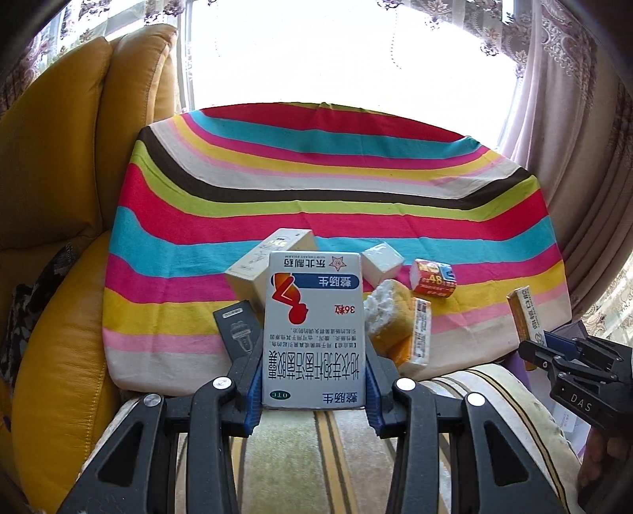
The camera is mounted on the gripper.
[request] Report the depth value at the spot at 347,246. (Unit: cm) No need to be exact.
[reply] 35 centimetres
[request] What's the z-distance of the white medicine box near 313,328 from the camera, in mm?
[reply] 93 millimetres
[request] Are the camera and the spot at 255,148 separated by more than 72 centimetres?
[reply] no
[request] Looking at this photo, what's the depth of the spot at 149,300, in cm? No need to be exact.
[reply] 26 centimetres
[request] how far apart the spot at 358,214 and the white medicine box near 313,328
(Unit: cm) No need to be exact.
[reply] 35 centimetres
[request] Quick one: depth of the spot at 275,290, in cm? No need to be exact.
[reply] 10 centimetres
